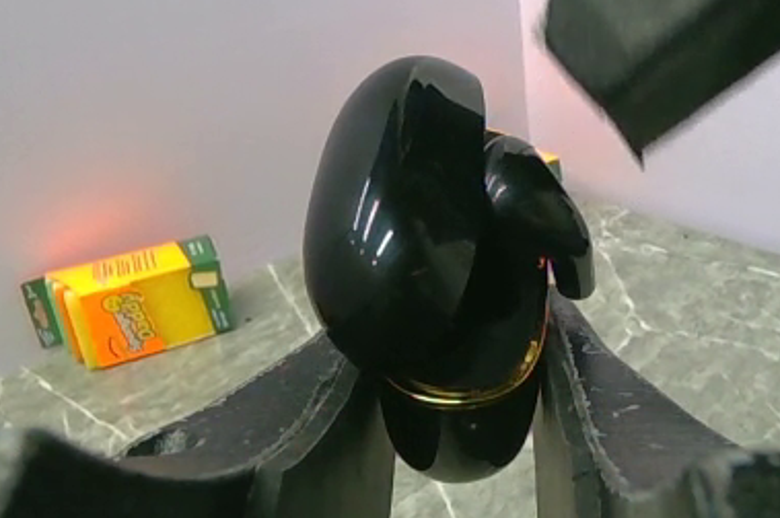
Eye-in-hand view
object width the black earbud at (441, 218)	0.04 meters
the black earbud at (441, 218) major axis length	0.05 meters
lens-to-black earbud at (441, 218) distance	0.10 meters
